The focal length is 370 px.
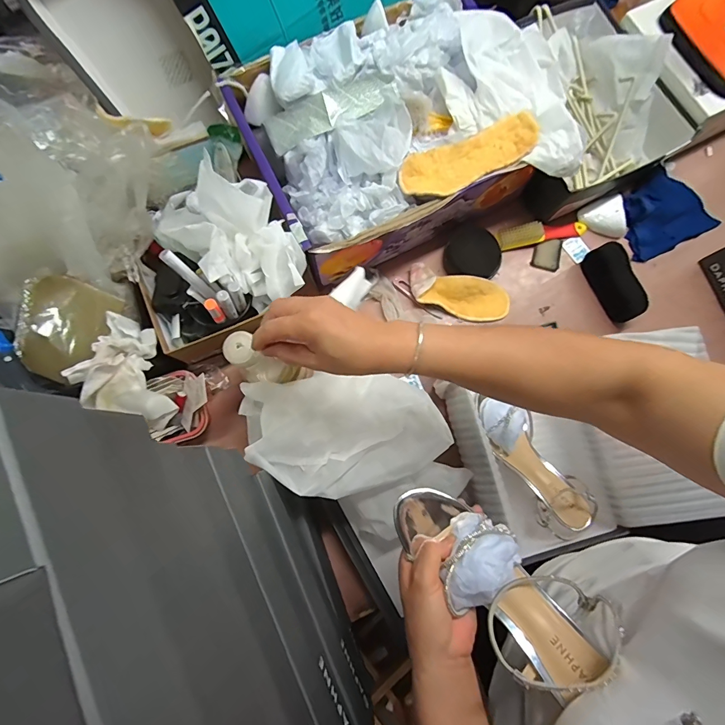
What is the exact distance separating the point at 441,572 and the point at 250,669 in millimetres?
199

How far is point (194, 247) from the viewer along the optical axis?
0.479 metres

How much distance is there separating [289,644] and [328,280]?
18.19 inches

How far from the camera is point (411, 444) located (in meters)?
0.466

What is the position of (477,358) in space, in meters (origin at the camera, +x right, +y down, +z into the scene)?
(0.100, -0.004, 0.325)

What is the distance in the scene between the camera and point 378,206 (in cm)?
50.7

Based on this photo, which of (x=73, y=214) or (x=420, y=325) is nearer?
(x=420, y=325)

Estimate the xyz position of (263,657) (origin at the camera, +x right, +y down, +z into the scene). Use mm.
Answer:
(-60, 177, 223)

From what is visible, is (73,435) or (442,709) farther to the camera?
(442,709)

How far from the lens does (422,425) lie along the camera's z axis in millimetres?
472

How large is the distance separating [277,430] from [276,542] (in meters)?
0.122

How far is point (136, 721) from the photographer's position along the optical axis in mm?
115

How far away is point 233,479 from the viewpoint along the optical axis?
0.335 metres

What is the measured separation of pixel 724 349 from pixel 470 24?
73.4cm

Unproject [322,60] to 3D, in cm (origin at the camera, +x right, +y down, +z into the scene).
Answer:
(-5.5, -41.3, 50.9)

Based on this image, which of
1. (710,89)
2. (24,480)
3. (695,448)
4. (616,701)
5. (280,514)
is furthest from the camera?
(710,89)

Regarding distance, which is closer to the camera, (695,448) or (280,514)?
(695,448)

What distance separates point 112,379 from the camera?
0.469m

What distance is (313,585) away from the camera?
404mm

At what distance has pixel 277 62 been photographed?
0.518m

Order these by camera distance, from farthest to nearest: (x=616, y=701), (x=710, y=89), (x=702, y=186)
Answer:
(x=702, y=186)
(x=710, y=89)
(x=616, y=701)

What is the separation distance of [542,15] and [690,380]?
69.3 cm

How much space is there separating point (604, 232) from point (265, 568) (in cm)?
71.9
